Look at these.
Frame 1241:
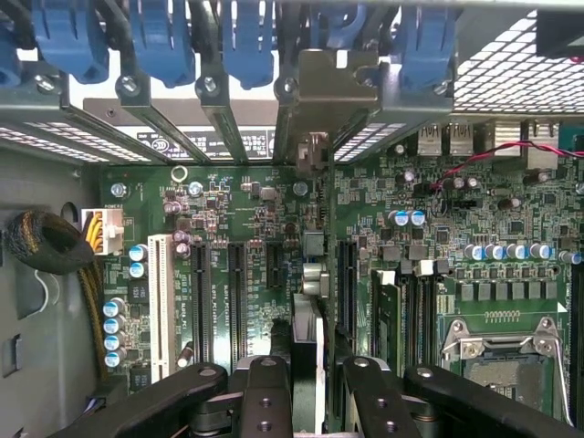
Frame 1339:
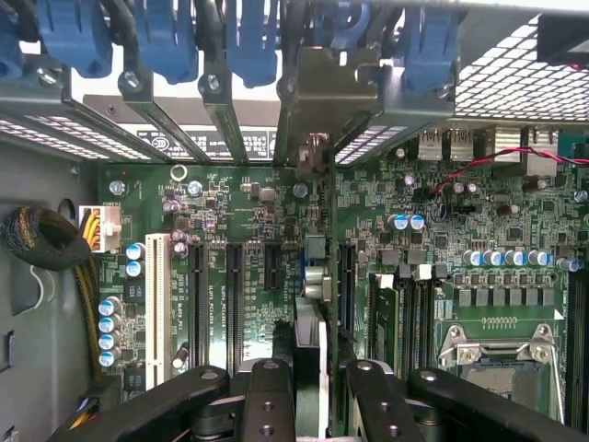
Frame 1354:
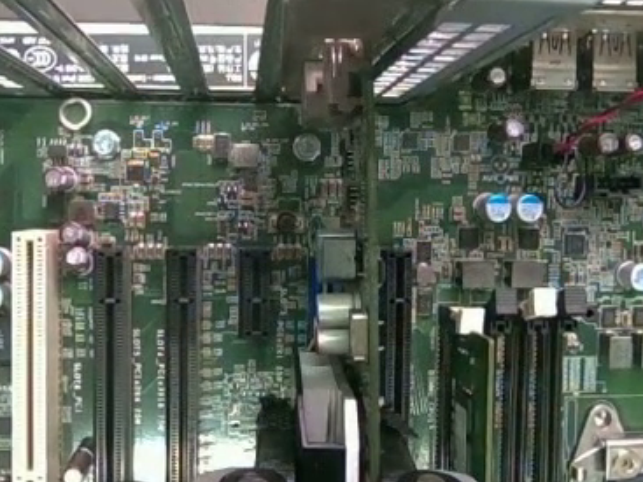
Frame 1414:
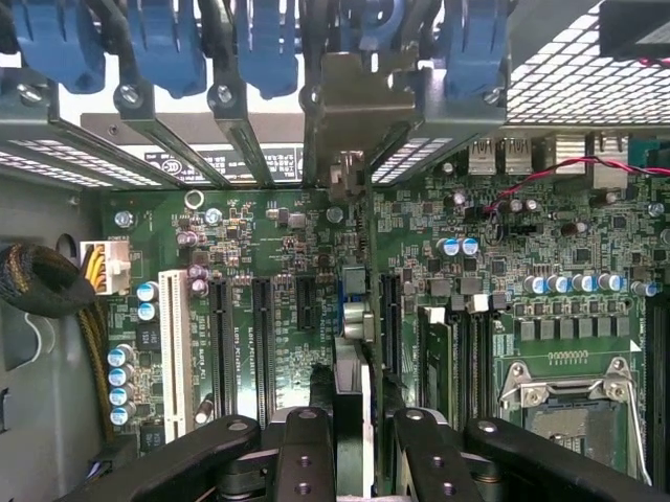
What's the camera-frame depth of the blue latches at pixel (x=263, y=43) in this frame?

around 79 mm

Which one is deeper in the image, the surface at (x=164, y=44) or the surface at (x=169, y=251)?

the surface at (x=169, y=251)

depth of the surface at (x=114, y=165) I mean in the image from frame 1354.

around 198 mm

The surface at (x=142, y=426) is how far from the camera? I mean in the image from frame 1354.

around 202 mm

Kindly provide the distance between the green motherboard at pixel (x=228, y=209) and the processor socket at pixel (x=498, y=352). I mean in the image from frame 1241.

around 180 mm

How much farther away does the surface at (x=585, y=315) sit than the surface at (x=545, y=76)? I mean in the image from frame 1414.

around 92 mm

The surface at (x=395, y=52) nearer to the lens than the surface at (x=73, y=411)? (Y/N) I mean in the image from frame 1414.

Y

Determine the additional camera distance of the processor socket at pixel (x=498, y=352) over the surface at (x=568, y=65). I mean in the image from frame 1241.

around 96 mm

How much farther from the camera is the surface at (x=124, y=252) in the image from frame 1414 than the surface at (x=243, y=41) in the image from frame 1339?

106 mm

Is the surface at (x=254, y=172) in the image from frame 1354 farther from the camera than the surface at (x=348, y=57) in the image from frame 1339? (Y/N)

Y

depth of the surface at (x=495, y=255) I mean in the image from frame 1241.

around 208 mm

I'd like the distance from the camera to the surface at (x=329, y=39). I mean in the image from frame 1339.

around 88 mm

